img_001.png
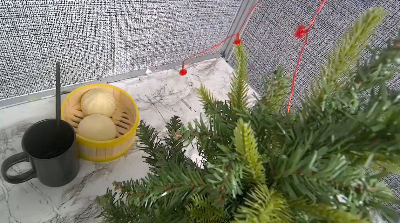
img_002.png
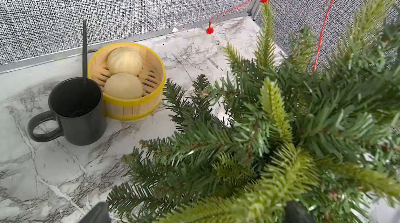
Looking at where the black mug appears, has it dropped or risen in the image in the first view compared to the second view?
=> dropped
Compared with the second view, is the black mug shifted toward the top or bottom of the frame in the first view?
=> bottom
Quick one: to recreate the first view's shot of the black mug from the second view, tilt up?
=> yes
